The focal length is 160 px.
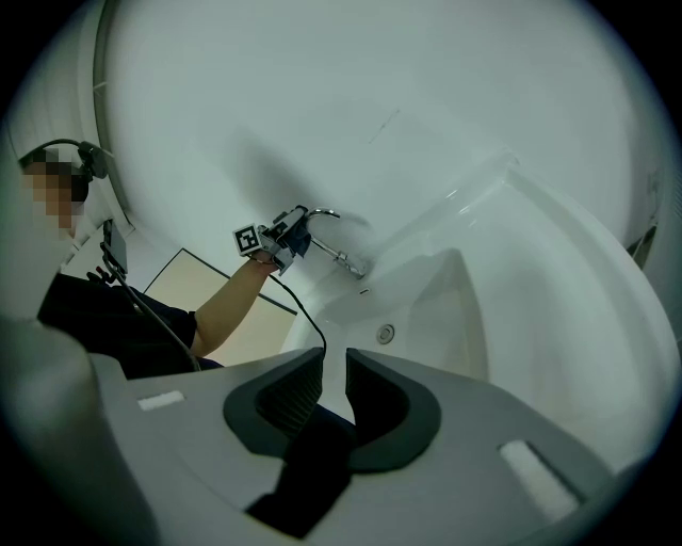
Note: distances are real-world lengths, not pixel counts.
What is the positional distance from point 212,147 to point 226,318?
1.770ft

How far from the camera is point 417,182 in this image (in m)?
0.333

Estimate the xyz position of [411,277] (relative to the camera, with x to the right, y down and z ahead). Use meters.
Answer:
(0.189, 0.021, 0.403)

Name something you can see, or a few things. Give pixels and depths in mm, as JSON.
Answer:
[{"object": "faucet", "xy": [326, 214], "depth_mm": 406}]

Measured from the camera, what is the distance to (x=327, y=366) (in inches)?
22.28

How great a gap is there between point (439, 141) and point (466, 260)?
9.95 inches

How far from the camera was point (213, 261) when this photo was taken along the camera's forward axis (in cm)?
95.3

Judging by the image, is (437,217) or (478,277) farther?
(437,217)

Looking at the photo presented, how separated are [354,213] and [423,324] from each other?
0.362m

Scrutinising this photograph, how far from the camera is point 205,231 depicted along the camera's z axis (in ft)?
2.373

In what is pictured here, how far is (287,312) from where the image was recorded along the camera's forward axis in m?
1.117

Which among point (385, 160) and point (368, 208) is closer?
point (385, 160)

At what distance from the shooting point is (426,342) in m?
0.353

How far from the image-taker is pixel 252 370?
0.216ft

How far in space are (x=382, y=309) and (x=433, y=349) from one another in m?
0.217

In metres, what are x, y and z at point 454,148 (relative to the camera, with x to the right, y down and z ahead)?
(0.241, -0.255, 0.249)

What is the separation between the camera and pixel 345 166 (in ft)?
1.173

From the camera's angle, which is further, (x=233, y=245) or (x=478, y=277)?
(x=233, y=245)
